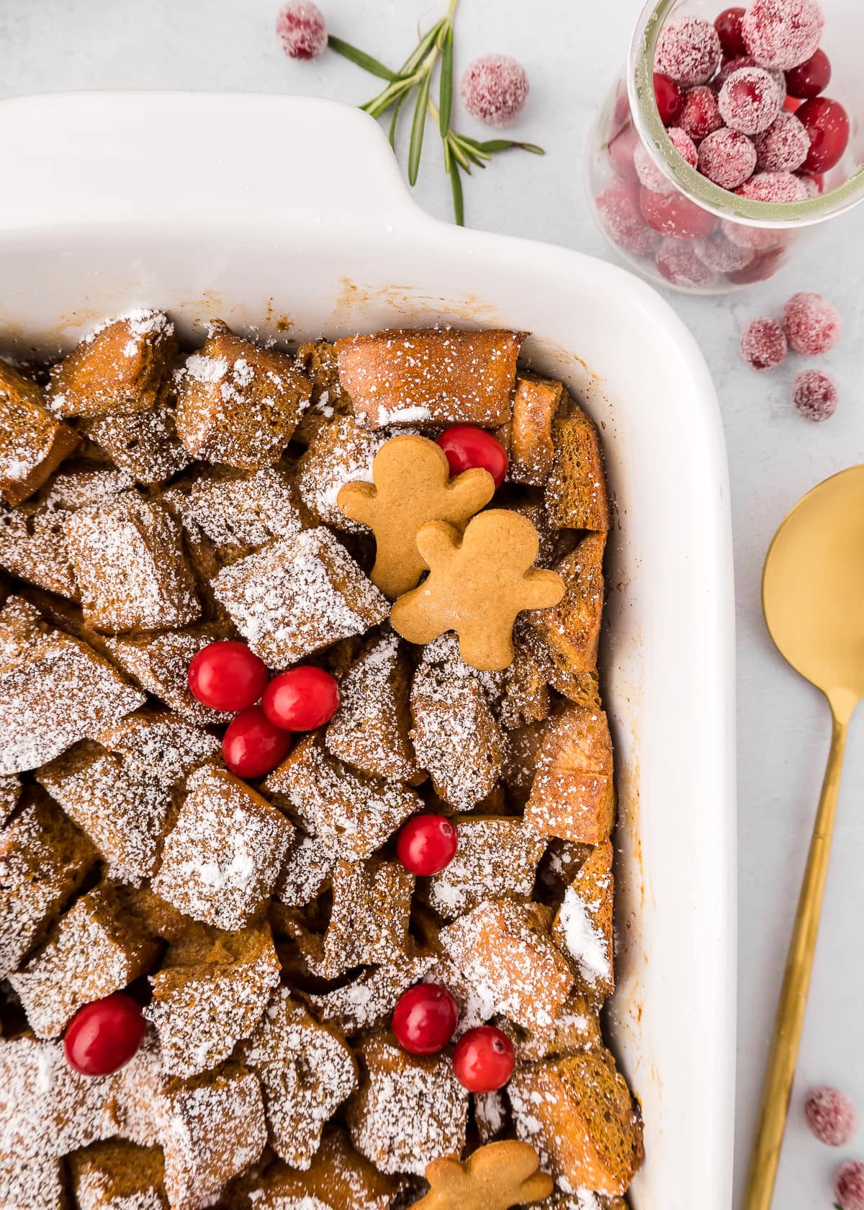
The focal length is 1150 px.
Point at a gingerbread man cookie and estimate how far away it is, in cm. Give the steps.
Location: (477, 585)
Edges: (424, 642), (534, 528)
Apparent size = sqrt((534 - 424)**2 + (642 - 528)**2) = 158 px
Actual size ~ 3.6 cm
Distance from the camera = focal length * actual size / apparent size = 1150 * 3.6 / 158 = 26.2 cm
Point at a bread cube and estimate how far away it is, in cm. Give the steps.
Location: (428, 377)
Edges: (339, 377), (513, 377)
Apparent size = 513 - 339 = 174 px
Actual size ~ 4.0 cm
Distance from the camera = focal length * actual size / apparent size = 1150 * 4.0 / 174 = 26.4 cm
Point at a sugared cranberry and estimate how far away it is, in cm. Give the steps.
Location: (104, 1035)
Edges: (73, 1067), (135, 1002)
Apparent size = sqrt((135 - 73)**2 + (1067 - 1002)**2) = 90 px
Actual size ~ 2.0 cm
Distance from the camera = focal length * actual size / apparent size = 1150 * 2.0 / 90 = 25.6 cm
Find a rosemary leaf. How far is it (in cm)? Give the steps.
Location: (361, 58)
Edges: (327, 39), (397, 79)
Apparent size = sqrt((397 - 327)**2 + (79 - 39)**2) = 81 px
Actual size ~ 2.0 cm
Distance from the camera = focal length * actual size / apparent size = 1150 * 2.0 / 81 = 28.4 cm
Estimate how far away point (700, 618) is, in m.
0.250
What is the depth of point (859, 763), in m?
0.297
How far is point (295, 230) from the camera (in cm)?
24.3
